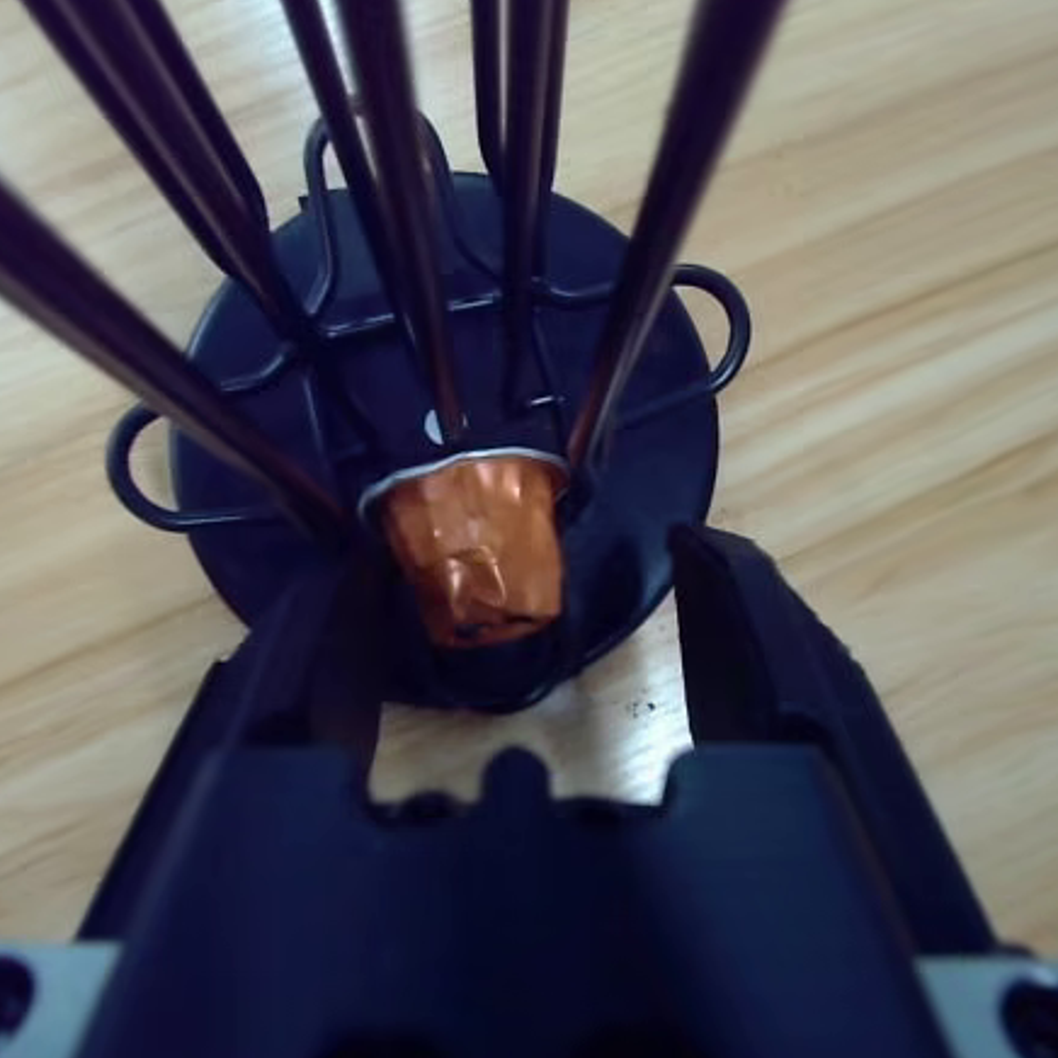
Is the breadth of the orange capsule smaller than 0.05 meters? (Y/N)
Y
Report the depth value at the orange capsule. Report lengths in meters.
~0.111 meters
